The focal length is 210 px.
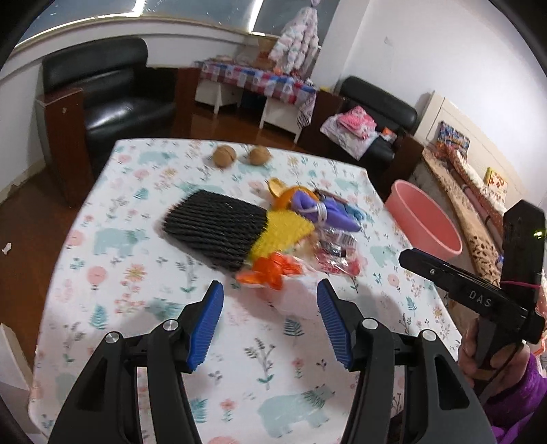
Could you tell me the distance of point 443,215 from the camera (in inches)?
16.33

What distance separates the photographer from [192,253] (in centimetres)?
20.3

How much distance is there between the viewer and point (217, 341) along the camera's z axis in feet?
0.498

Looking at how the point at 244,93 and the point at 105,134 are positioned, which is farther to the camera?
the point at 244,93

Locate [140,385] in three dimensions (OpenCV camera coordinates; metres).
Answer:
(-0.100, 0.117, 0.104)

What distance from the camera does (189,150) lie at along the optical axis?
0.320m

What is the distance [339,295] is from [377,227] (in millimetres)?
171

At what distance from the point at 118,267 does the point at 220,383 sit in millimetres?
142

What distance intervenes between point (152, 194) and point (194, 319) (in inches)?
8.52

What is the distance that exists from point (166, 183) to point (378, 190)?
1.657 meters

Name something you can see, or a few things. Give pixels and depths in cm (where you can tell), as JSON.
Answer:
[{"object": "black-and-yellow scrubber", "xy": [222, 232], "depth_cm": 20.4}, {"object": "clear red-printed wrapper", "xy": [337, 251]}, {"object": "pink bin", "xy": [424, 225]}, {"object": "floral tablecloth", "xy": [137, 273], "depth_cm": 16.8}]

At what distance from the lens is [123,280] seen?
15.7 centimetres

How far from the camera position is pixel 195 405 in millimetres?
109

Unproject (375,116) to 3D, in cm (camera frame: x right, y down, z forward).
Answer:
(95.0, -104.9, 155.2)

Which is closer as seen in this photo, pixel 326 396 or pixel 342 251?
pixel 326 396

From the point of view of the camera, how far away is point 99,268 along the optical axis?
0.153 metres

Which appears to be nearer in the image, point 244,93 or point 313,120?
point 313,120

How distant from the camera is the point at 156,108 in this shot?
0.848m
